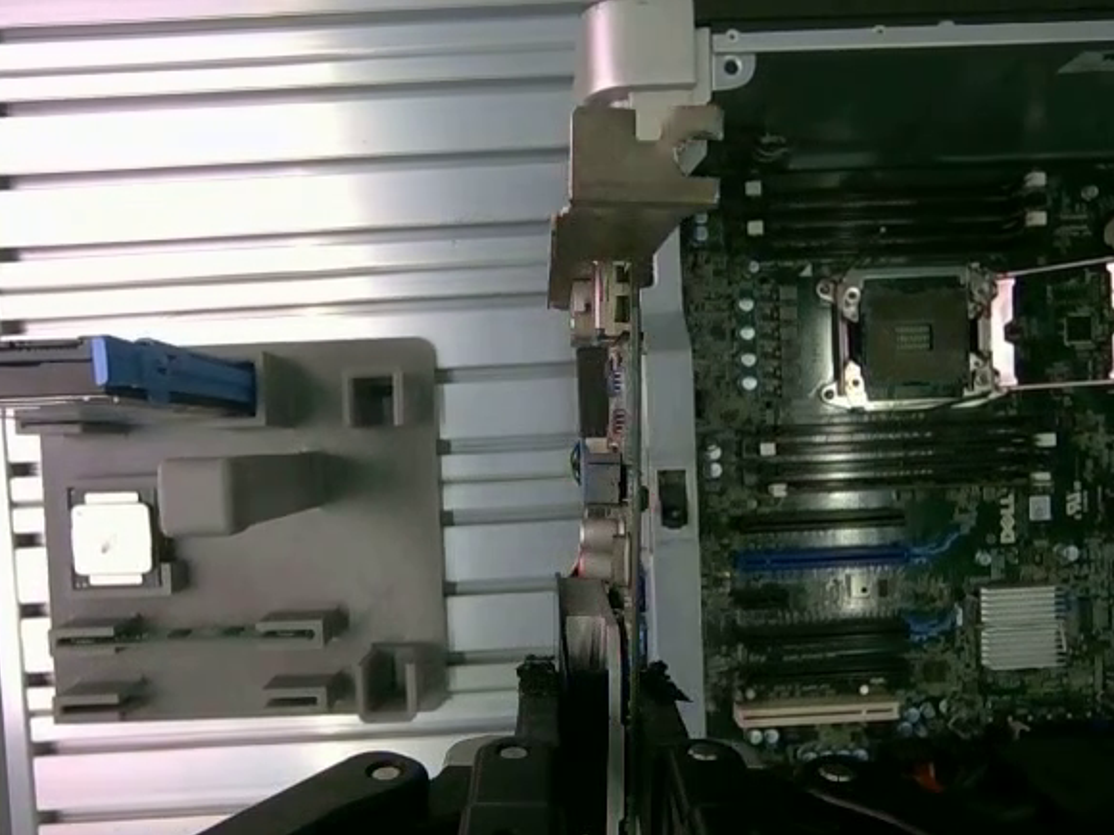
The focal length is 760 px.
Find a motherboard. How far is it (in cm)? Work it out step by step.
Pixel: (936, 415)
Endpoints: (930, 169), (930, 736)
Apparent size = 736 - 169 = 567 px
Actual size ≈ 30.7 cm
Distance from the camera = focal length * actual size / apparent size = 760 * 30.7 / 567 = 41.1 cm
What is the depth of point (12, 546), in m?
0.43
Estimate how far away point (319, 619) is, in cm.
39.9
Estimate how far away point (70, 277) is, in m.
0.42
